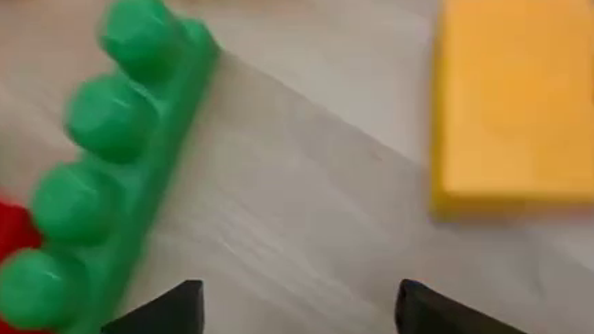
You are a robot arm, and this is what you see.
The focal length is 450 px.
**Question:** Suppose the picture is rotated 270 degrees clockwise. Is the long green studded plastic brick seen at (61,281) then in the bottom or top half?
**Answer:** Bottom.

**Question:** To keep the long green studded plastic brick seen at (61,281) from colliding with the yellow block seen at (543,51), which sideways direction in the image should it not be moved, right or left?
**Answer:** Right.

**Question:** Suppose the yellow block seen at (543,51) gets bumped rightward in the photo. Does that move it toward the centre?
**Answer:** No.

